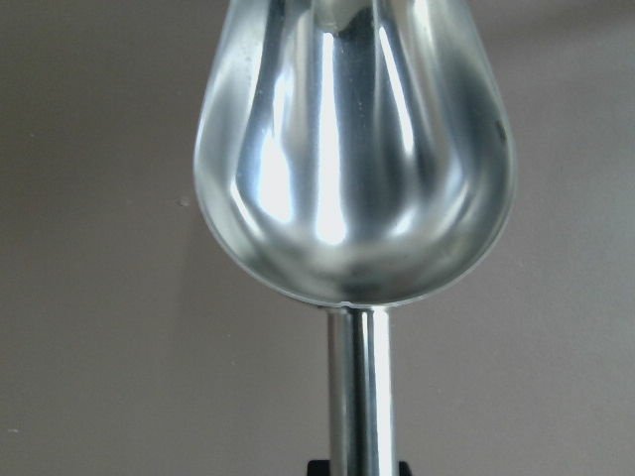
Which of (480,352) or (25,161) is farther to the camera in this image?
(480,352)

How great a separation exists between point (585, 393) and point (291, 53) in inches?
12.92

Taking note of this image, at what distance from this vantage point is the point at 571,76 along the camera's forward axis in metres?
0.304

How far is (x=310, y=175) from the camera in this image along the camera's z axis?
0.494 ft

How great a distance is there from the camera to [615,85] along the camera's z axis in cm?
30.7

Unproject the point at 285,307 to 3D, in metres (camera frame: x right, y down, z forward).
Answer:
(-0.023, 0.049, 0.313)

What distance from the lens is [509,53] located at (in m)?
0.299

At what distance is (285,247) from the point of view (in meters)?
0.143

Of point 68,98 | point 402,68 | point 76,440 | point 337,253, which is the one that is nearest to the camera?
point 337,253

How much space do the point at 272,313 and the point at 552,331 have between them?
0.201 m

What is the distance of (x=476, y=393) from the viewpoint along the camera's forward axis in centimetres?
33.3

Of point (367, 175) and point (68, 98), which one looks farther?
point (68, 98)

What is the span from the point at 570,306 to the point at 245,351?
0.761 ft

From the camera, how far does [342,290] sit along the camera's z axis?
0.142 m

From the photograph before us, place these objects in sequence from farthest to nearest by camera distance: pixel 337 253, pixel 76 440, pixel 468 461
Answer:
pixel 468 461
pixel 76 440
pixel 337 253

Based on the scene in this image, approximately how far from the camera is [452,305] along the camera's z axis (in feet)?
1.055

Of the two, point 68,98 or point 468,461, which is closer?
point 68,98

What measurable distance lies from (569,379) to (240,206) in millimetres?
305

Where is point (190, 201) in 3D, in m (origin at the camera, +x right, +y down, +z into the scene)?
(-0.084, -0.023, 0.299)

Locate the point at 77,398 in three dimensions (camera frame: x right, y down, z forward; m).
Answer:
(-0.164, 0.110, 0.312)

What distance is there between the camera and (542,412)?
33.8 centimetres

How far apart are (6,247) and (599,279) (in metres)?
0.403

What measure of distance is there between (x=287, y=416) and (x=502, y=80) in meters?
0.271
